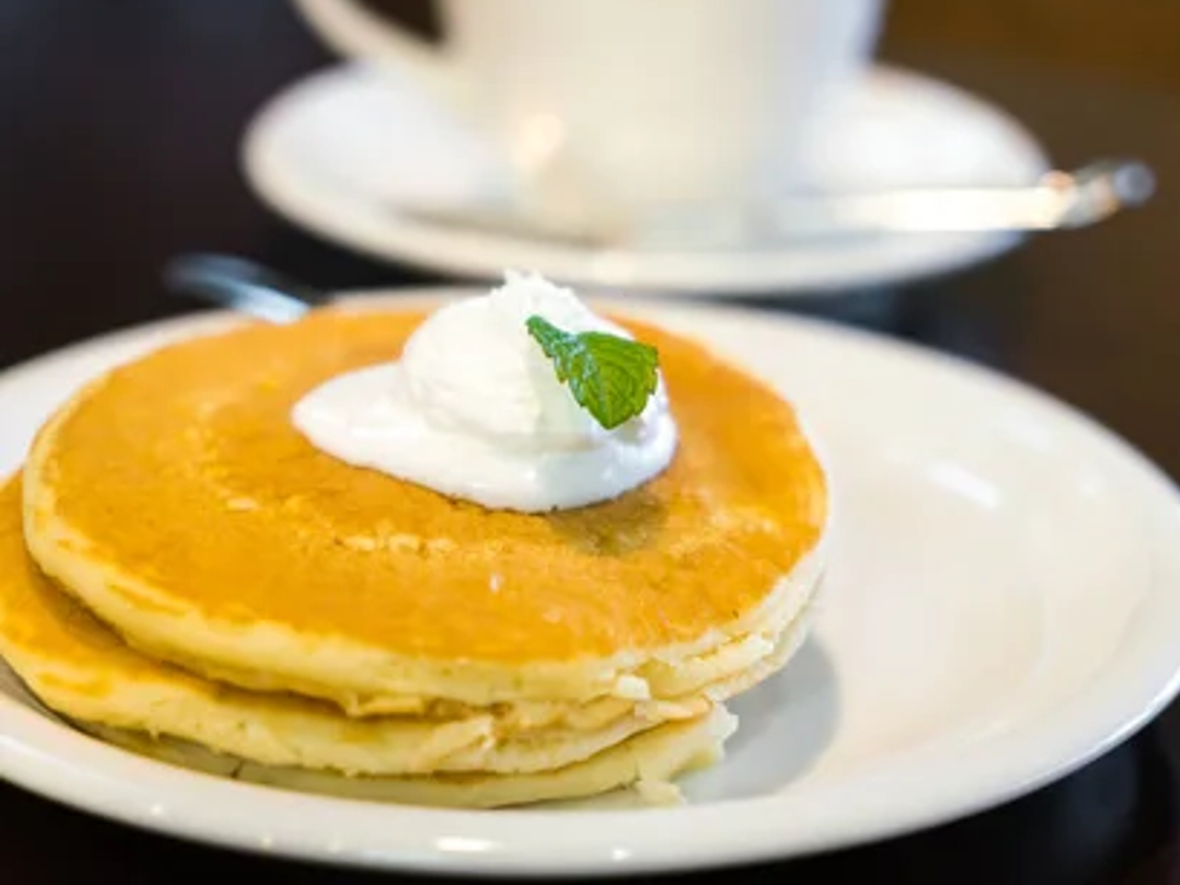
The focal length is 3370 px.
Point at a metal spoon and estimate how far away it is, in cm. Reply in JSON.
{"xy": [841, 211], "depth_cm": 64.8}
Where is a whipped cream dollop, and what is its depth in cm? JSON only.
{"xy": [489, 410], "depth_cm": 44.7}
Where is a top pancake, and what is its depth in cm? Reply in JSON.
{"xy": [396, 552], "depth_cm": 43.3}
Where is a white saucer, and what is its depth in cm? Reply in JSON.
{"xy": [451, 162], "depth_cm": 65.8}
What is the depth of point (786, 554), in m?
0.449
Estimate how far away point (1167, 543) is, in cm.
48.3
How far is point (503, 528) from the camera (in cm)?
44.2
